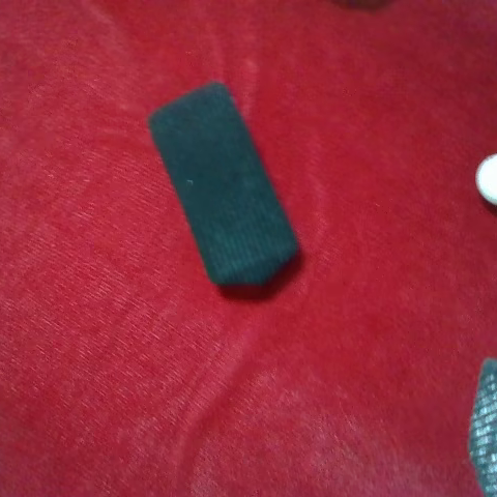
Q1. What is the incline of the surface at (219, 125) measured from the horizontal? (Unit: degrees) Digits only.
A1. 2

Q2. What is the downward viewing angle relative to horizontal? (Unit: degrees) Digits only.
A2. 81

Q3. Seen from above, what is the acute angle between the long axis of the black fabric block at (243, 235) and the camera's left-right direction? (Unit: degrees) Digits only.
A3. 66

